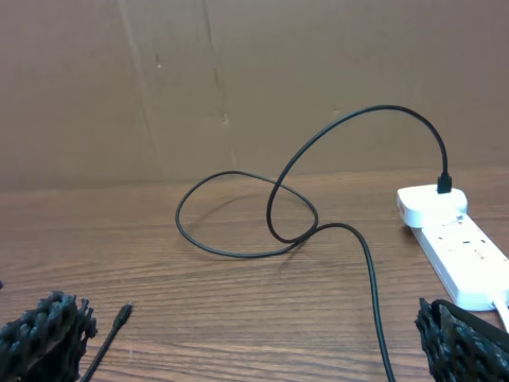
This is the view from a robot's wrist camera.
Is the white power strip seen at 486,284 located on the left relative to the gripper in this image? no
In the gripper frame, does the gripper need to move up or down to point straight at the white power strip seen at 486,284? down
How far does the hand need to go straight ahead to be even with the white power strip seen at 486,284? 17 cm
